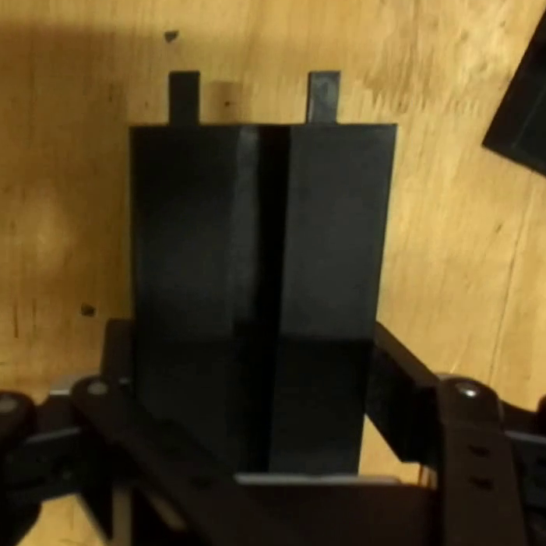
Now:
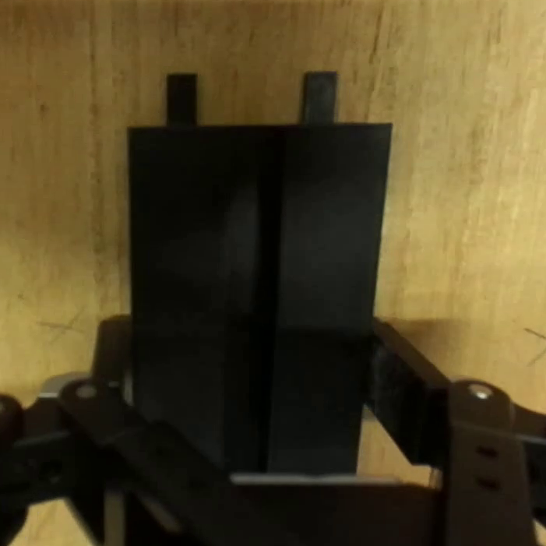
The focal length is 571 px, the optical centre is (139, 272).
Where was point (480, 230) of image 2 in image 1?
hidden
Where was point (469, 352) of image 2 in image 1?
hidden
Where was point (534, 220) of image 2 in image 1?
hidden
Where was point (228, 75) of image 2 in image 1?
[7, 225]
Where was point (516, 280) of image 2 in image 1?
hidden
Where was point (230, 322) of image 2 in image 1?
moved
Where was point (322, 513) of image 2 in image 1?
on the gripper
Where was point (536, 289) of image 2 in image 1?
hidden
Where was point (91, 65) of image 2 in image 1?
out of view
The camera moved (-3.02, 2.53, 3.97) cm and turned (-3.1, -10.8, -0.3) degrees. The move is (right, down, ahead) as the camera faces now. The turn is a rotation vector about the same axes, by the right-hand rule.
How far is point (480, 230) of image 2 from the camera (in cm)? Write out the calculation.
In image 1: hidden, so can't triangulate
Estimated depth ≈ 15.9 cm
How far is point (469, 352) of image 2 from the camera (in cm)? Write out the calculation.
In image 1: hidden, so can't triangulate
Estimated depth ≈ 17.0 cm
